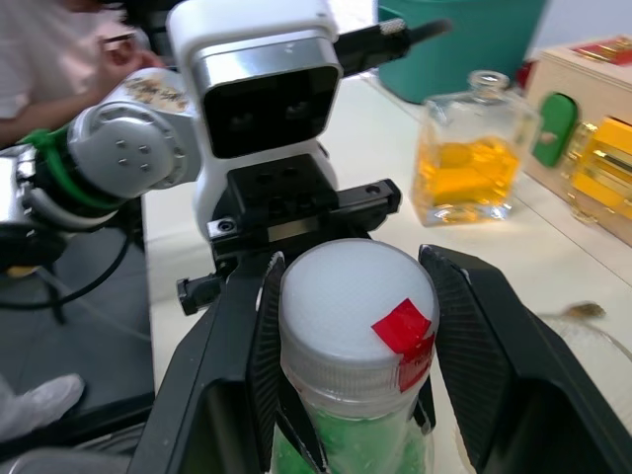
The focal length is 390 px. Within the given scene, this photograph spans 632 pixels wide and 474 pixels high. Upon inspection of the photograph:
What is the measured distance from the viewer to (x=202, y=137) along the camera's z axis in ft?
0.40

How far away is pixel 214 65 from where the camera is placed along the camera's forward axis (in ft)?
0.31

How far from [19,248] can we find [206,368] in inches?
9.89

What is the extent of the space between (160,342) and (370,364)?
0.26m

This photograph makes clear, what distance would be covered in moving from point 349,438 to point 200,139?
0.10m

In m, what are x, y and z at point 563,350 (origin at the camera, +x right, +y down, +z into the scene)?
(0.039, 0.018, 0.060)

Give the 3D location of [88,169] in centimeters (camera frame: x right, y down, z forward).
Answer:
(-12.5, -3.6, 21.3)

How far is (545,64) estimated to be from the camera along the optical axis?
1.333 ft

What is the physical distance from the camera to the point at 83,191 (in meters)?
0.23

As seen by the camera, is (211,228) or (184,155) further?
(184,155)

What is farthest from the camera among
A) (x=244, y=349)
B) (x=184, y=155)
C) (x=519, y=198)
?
(x=519, y=198)

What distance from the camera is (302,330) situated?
80 mm

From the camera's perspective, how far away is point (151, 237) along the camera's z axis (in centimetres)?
39.0

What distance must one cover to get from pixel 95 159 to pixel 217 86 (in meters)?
0.15

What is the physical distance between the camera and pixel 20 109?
836 mm

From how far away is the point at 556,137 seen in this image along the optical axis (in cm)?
40.6

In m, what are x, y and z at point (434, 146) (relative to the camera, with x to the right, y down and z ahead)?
(0.112, -0.082, 0.360)

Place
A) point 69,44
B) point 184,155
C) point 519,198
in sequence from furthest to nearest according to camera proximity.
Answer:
point 69,44, point 519,198, point 184,155

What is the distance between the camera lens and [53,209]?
23.5 cm

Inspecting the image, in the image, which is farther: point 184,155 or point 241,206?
point 184,155

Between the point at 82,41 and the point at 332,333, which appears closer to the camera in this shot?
the point at 332,333

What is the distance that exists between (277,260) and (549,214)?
40.8cm

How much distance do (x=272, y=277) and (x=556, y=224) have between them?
40.3 cm
